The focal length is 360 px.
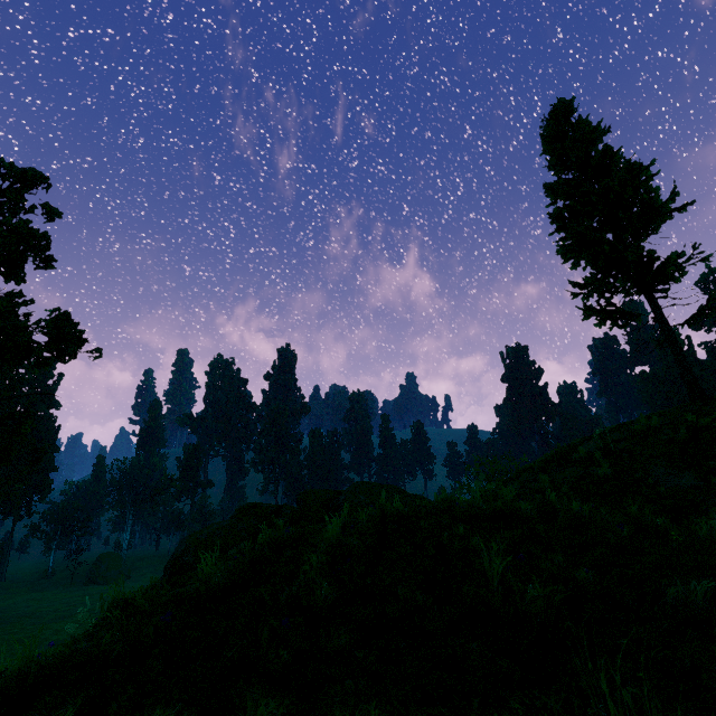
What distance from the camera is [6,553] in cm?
6675

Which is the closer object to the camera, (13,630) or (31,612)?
(13,630)

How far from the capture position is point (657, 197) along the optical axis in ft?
46.5

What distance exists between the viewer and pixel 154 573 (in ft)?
234

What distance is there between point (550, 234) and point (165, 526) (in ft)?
297

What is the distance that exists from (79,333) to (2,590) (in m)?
74.8

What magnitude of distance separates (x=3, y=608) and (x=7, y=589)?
1853cm

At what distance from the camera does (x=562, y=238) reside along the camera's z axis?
1758 centimetres

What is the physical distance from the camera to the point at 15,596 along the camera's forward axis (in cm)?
5944

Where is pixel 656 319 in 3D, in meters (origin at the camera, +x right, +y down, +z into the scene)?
(12.01, -1.55, 14.42)

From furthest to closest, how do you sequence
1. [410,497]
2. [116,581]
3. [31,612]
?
1. [116,581]
2. [31,612]
3. [410,497]

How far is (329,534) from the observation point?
4.05 meters

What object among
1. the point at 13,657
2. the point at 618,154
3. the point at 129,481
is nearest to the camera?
the point at 618,154

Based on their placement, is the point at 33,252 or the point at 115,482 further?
the point at 115,482

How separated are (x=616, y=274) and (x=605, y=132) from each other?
7.88 metres

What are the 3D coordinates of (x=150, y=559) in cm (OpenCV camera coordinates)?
(-4391, 4273, 7575)

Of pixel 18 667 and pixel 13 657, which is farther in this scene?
pixel 13 657

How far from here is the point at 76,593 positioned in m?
57.4

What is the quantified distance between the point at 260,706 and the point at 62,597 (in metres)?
77.3

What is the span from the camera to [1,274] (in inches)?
857

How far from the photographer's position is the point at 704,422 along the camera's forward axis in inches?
371

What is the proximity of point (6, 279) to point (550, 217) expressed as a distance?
31.5m

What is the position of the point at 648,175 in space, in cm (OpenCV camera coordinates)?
(1232, -776, 1519)
